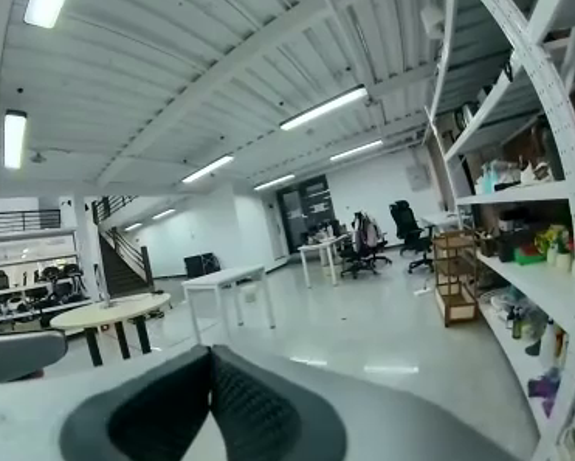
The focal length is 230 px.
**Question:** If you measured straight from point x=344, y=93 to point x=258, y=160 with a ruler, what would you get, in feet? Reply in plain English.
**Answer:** The real-world distance between point x=344, y=93 and point x=258, y=160 is approximately 9.6 feet.

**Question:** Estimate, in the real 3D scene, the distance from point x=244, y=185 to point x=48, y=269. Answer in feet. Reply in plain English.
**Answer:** A straight line from point x=244, y=185 to point x=48, y=269 would be 14.9 feet long.

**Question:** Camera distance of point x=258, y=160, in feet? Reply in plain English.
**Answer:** Looking through the camera, point x=258, y=160 is about 17.5 feet away.

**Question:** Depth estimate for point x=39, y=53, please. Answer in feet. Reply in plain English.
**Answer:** Point x=39, y=53 lies at roughly 2.9 feet from the camera.

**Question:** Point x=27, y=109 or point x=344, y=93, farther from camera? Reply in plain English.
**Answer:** Of point x=27, y=109 and point x=344, y=93, the one sitting further away is point x=344, y=93.

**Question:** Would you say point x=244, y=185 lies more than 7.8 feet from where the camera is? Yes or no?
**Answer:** yes

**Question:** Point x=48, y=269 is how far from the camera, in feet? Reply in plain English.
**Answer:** Point x=48, y=269 appears at a camera distance of 7.5 feet.

